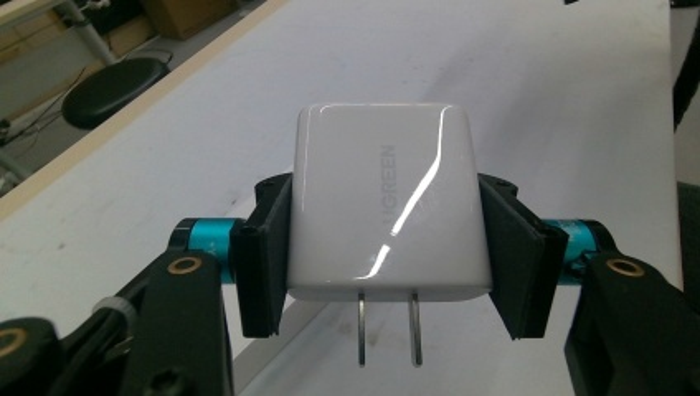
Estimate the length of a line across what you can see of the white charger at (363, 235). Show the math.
Physical size ~ 4.7 cm
Opposite edges: (291, 235), (484, 235)
Size in pixels = 484 - 291 = 193 px
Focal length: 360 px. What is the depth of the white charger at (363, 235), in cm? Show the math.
Distance from the camera = focal length * physical size / size in pixels = 360 * 4.7 / 193 = 8.8 cm
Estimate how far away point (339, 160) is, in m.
0.096
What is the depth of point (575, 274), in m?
0.076
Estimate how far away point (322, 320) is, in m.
0.217
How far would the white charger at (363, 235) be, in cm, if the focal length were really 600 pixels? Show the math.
Distance from the camera = focal length * physical size / size in pixels = 600 * 4.7 / 193 = 14.6 cm
